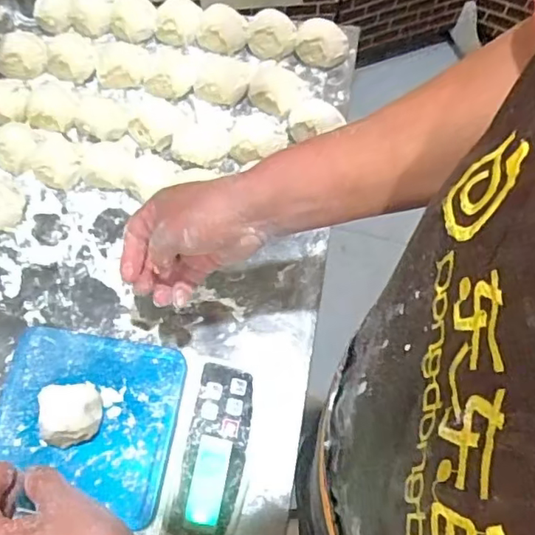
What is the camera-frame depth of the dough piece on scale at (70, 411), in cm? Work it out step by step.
Opposite edges: (38, 414), (103, 414)
Real size across the view ≈ 5.2 cm
Size in pixels = 103 − 38 = 65 px
Focal length ≈ 550 px
Distance = focal length × real size ÷ size in pixels = 550 × 5.2 ÷ 65 = 44.0 cm
